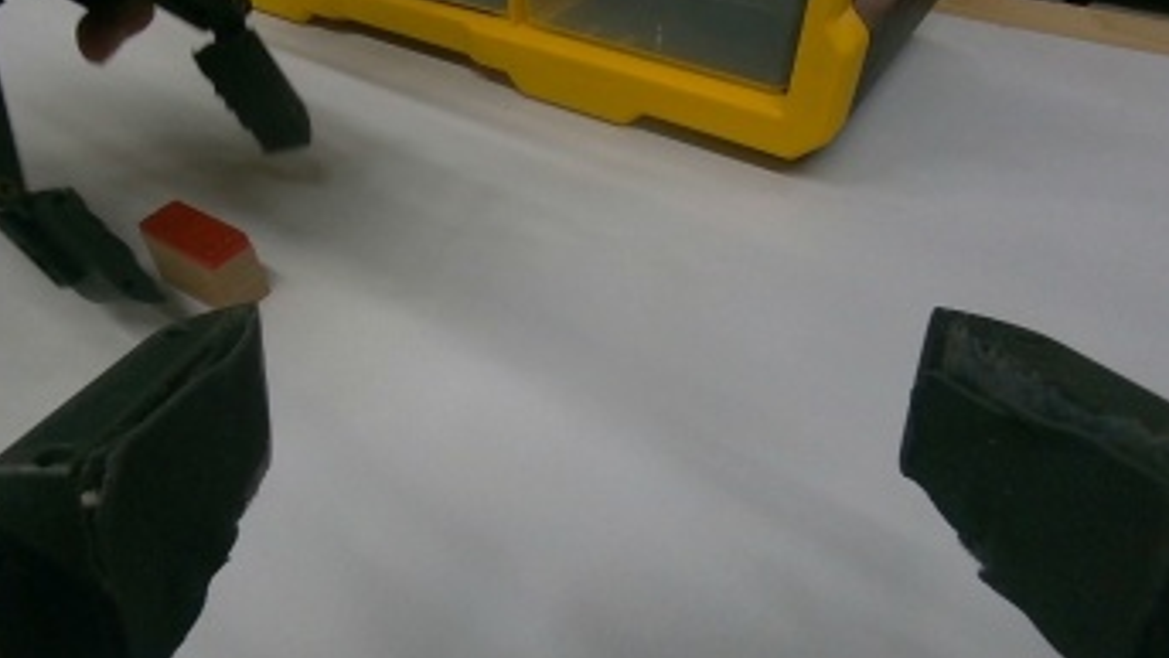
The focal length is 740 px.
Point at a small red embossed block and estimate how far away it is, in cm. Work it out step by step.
Location: (202, 250)
Opposite edges: (145, 222), (266, 292)
Span in the image = √((266 - 145)² + (292 - 222)²) = 140 px
Real span ≈ 4.2 cm
Distance from the camera = focal length · real span / span in the image = 740 · 4.2 / 140 = 22.2 cm
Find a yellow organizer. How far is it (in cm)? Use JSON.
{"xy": [710, 11], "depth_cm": 25.5}
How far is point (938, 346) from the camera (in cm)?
8.3
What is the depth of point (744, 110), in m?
0.26
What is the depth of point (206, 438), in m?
0.07
